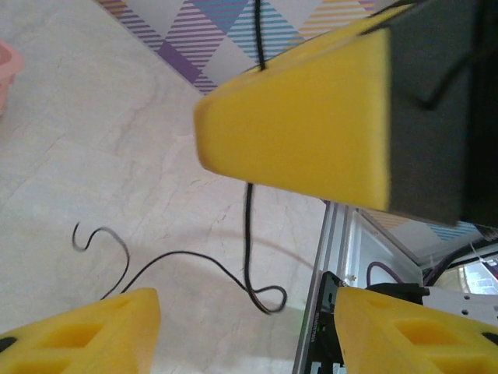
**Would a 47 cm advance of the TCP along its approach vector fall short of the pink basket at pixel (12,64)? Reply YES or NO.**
NO

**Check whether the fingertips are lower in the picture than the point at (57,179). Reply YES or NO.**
YES

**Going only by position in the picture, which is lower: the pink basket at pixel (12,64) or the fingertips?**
the fingertips

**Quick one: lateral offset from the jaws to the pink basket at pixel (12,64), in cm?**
20.2 left

